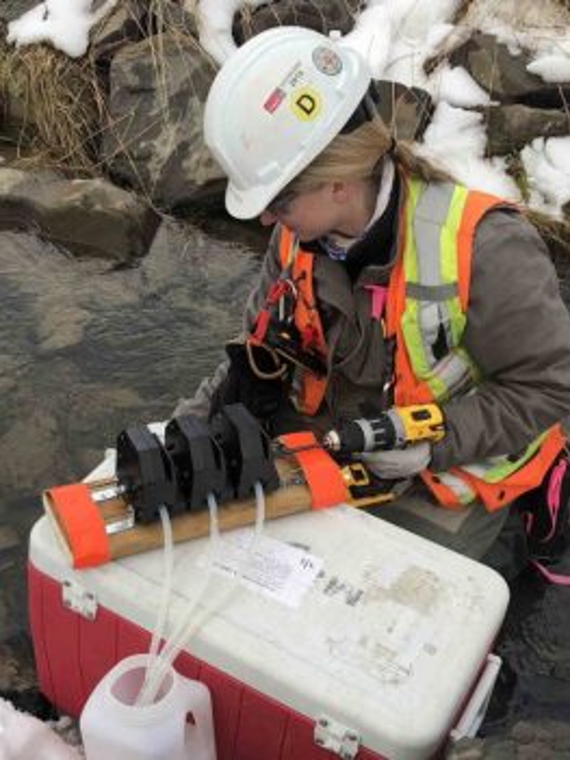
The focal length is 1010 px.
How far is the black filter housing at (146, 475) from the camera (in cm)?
253.3
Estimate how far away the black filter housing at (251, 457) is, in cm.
261.5
